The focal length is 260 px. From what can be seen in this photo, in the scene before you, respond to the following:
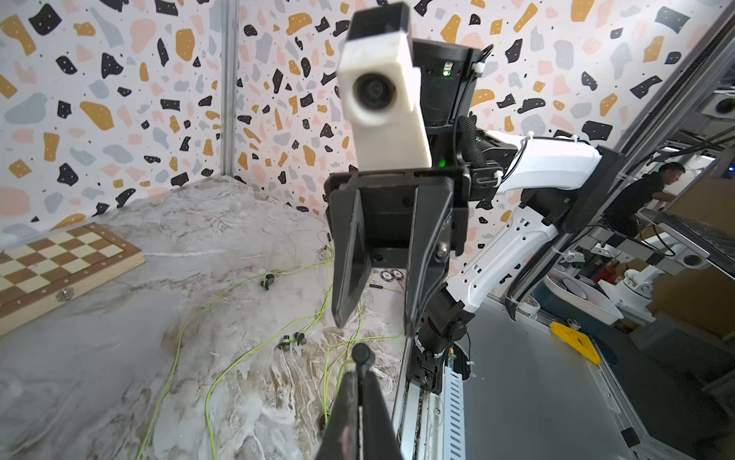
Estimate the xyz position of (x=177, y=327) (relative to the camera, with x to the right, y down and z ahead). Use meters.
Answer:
(-0.313, 0.138, 0.434)

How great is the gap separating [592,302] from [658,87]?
1.900 feet

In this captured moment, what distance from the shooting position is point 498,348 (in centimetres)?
64.9

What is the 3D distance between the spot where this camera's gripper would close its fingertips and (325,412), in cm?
37.3

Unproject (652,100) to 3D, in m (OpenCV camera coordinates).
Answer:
(0.632, -0.285, 0.563)

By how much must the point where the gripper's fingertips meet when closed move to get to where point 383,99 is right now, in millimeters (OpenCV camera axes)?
(10, -116, 34)

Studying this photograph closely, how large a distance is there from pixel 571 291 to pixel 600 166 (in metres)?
0.660

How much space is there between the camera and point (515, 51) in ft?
1.944

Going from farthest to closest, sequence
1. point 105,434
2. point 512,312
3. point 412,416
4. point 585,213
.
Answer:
point 512,312, point 412,416, point 585,213, point 105,434

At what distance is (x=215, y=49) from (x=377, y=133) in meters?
0.810

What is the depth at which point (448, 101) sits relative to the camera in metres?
0.206

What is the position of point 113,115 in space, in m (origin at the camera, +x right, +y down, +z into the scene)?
(-0.527, -0.247, 0.545)

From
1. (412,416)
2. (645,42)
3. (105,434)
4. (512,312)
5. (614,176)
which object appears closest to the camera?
(105,434)

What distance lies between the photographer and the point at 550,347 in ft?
2.350

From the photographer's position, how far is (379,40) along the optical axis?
0.116m

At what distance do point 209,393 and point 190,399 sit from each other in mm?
23

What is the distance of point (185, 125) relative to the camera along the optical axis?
705mm

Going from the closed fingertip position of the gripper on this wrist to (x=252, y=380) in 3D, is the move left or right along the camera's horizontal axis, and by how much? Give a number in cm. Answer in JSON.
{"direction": "left", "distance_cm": 17.5}

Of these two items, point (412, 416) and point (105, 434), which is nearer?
point (105, 434)

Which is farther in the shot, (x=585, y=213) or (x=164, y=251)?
(x=164, y=251)

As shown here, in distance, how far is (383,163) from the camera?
173 mm

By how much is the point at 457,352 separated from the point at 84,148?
88.1 cm

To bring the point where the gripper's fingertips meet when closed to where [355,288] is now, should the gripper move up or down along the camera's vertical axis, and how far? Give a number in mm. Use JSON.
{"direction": "up", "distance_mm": 22}

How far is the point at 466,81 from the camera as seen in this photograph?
0.682 feet

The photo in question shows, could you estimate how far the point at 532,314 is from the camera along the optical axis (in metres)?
0.798

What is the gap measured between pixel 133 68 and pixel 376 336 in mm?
742

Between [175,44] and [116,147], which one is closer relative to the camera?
[116,147]
